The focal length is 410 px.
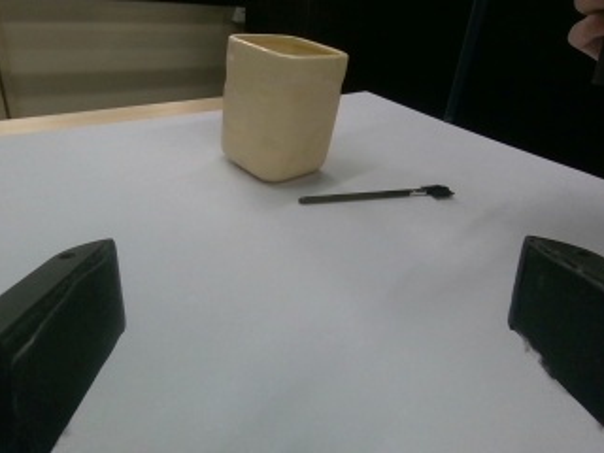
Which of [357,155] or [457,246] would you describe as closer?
[457,246]

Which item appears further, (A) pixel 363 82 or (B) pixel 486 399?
(A) pixel 363 82

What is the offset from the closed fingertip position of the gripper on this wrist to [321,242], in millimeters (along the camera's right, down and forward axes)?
(12, 4, 190)

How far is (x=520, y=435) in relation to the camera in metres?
0.197

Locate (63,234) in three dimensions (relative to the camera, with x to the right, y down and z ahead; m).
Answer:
(-0.156, 0.006, 0.257)

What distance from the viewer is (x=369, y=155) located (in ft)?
1.519

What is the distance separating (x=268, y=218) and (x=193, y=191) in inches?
2.69

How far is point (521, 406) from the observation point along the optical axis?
211mm

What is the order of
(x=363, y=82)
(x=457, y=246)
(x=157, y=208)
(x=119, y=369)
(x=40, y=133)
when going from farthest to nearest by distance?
1. (x=363, y=82)
2. (x=40, y=133)
3. (x=457, y=246)
4. (x=157, y=208)
5. (x=119, y=369)

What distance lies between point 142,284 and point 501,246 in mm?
279

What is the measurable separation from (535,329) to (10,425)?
9.3cm

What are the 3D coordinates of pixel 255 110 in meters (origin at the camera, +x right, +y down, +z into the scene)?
(-0.038, -0.094, 0.331)

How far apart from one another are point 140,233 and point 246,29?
1291mm

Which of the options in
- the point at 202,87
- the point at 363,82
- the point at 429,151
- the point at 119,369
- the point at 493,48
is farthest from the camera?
the point at 202,87

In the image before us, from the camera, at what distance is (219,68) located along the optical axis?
174.0 centimetres

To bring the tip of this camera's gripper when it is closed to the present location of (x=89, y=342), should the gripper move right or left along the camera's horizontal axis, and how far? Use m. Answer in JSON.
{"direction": "left", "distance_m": 0.040}

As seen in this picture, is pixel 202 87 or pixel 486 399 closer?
pixel 486 399

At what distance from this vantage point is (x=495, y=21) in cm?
90.2

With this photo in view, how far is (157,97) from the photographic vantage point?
5.255 feet

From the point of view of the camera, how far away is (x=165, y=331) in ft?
0.684

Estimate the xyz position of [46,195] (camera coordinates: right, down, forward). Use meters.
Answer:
(-0.190, -0.023, 0.290)

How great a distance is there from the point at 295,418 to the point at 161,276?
0.115m

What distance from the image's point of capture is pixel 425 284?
11.18 inches

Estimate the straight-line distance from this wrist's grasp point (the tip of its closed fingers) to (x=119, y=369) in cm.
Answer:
12.7

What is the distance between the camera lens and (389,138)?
20.63 inches

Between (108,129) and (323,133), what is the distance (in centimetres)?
22.1

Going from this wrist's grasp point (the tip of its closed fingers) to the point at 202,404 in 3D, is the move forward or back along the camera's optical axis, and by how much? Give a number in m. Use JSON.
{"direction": "forward", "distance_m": 0.065}
